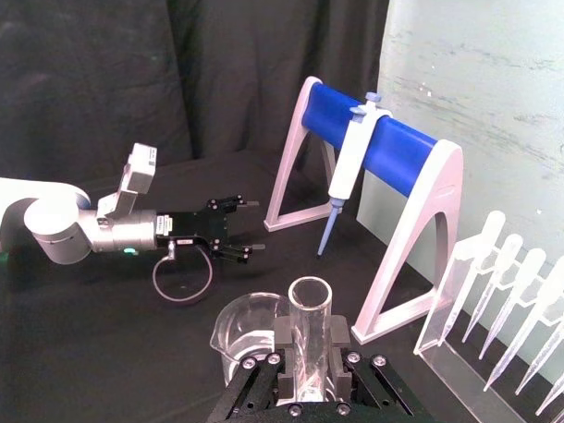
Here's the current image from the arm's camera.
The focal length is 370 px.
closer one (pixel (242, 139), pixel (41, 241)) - pixel (41, 241)
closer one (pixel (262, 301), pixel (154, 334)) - pixel (262, 301)
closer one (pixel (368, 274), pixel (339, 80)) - pixel (368, 274)
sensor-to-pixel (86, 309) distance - 52 centimeters
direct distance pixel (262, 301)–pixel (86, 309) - 29 centimeters
